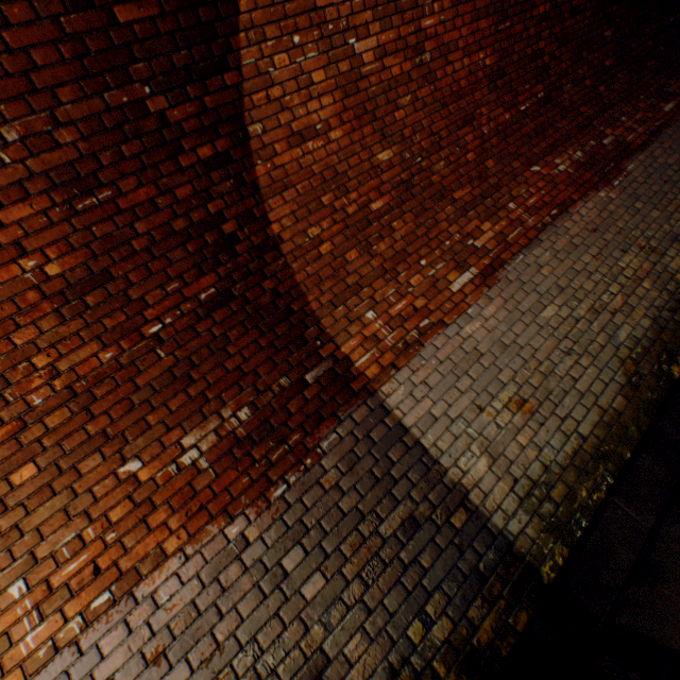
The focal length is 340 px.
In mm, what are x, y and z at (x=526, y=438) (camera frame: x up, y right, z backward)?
(-720, 1366, -2490)

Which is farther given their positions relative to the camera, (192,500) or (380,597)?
(192,500)

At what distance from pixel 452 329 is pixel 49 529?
3.09 metres

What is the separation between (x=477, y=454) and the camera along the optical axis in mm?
2418

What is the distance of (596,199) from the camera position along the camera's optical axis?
3887 millimetres

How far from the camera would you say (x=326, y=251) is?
3.07 meters

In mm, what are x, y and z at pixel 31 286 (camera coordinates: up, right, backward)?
(351, -2020, -2225)

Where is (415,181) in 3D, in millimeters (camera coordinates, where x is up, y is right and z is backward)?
(1661, 794, -3555)

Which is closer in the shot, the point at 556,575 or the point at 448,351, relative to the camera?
the point at 556,575

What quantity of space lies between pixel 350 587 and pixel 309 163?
327 centimetres

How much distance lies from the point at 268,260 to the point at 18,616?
8.75 ft

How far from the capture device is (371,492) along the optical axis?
2264 millimetres

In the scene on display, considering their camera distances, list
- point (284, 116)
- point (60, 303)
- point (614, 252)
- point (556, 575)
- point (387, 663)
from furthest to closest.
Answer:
point (614, 252) > point (284, 116) > point (60, 303) > point (556, 575) > point (387, 663)

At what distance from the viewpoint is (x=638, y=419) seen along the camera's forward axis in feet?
8.53

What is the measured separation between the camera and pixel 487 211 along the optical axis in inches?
143

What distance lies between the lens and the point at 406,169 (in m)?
3.54

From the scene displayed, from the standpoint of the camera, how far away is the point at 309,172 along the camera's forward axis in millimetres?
3094

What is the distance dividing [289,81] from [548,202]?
9.78 ft

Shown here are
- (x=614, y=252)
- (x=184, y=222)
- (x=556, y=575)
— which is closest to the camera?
(x=556, y=575)

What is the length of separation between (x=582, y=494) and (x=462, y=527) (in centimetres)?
89

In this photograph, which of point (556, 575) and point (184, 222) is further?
point (184, 222)

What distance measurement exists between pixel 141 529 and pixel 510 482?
2.40 meters

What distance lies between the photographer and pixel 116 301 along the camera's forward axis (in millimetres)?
2436
